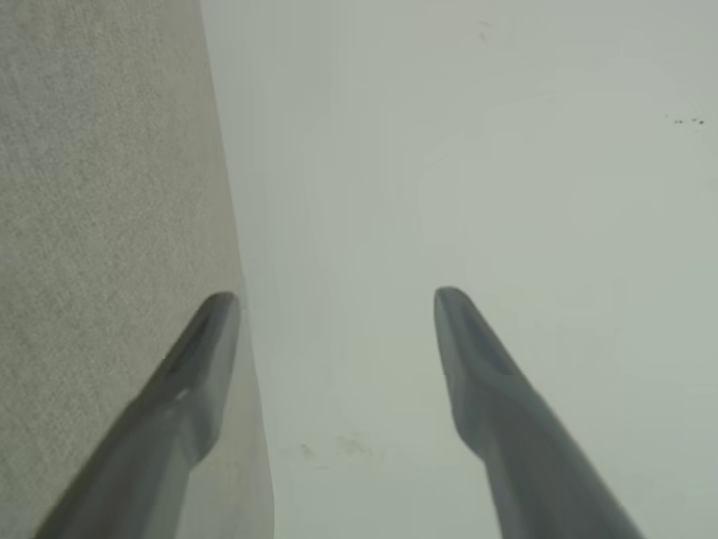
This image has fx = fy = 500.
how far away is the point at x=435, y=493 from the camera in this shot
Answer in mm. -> 1022 millimetres
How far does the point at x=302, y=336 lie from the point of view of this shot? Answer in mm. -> 802 millimetres
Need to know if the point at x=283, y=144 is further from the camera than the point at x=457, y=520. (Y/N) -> N
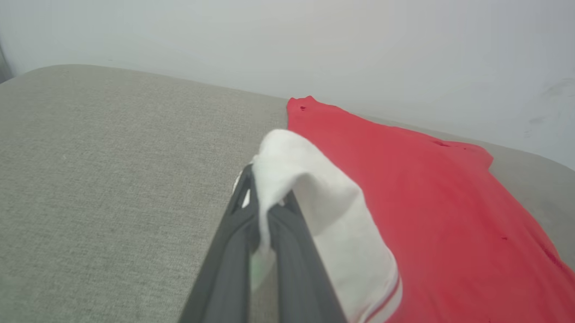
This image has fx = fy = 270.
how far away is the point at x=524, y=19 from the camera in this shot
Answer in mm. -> 576 millimetres
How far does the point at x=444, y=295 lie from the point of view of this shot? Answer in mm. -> 240 millimetres
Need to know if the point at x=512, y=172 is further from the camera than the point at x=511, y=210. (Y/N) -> Y
